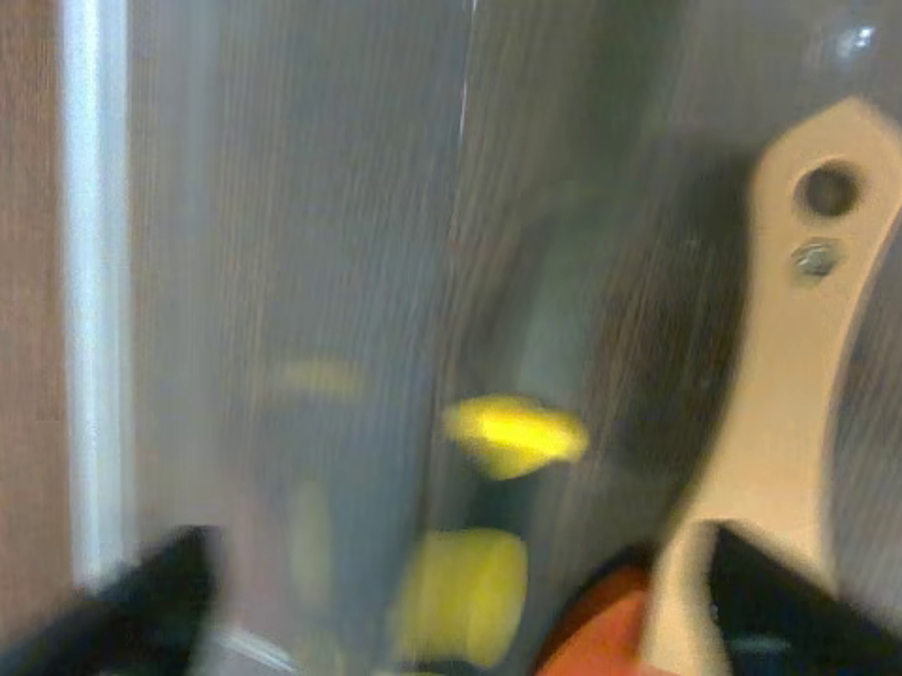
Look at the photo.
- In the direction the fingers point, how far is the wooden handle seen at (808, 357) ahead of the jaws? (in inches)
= 1.7
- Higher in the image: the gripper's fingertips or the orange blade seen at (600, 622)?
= The gripper's fingertips
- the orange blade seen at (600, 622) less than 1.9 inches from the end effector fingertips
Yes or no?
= No
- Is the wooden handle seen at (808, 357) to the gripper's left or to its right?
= right
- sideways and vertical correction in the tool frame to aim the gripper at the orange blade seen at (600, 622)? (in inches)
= right 1.4 and down 2.4
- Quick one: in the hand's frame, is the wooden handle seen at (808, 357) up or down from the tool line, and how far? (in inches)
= up 0.5
